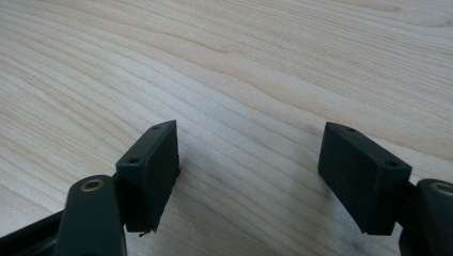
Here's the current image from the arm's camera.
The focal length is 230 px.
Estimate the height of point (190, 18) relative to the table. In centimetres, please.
0.0
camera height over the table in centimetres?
10.3
